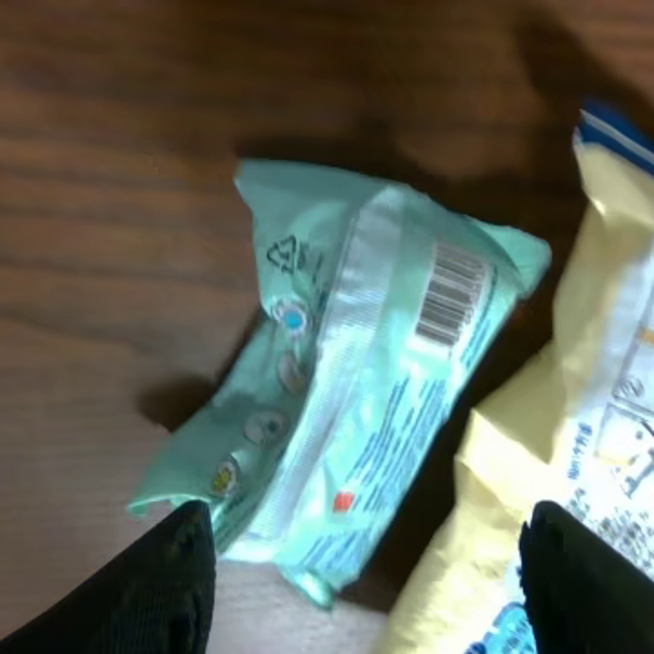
Prompt: Holding the gripper in place, does the barcode at (458, 269) have to shift left to align with it horizontally?
Response: Yes.

Prompt: Is the green Kleenex tissue pack at (393, 280) within reach for the gripper fingertips if they can only go 12 cm in a straight line?
Response: Yes.

